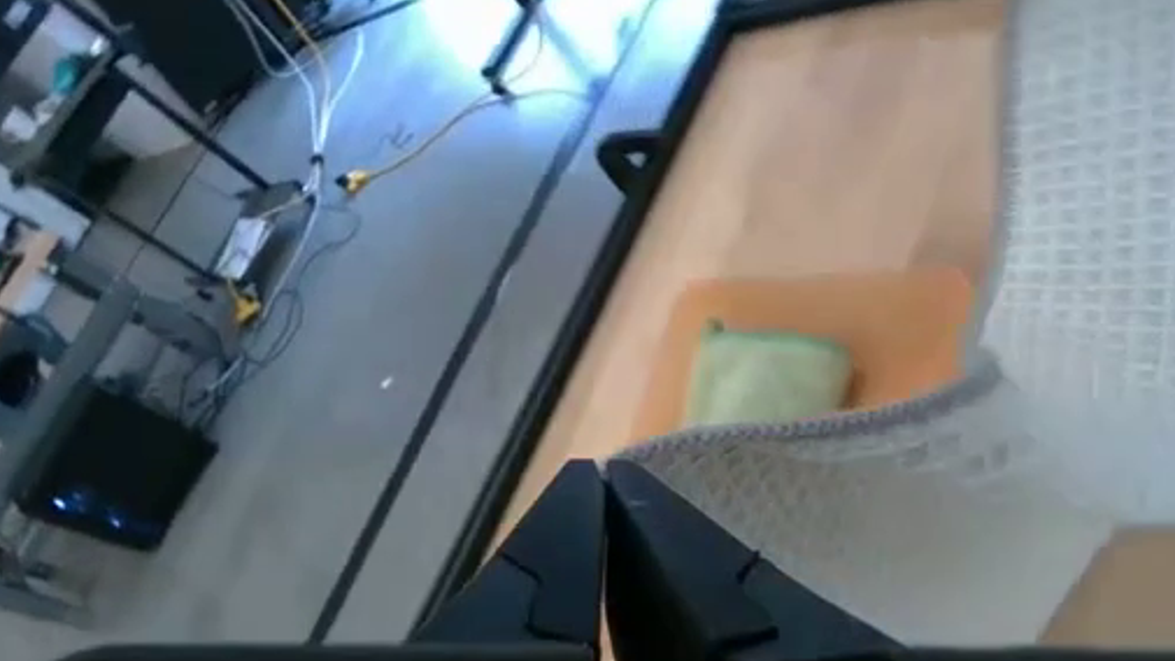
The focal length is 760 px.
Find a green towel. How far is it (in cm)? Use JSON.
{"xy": [768, 378], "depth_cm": 47.4}
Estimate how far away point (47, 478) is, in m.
2.530
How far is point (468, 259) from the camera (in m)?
2.477
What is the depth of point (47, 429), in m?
2.589
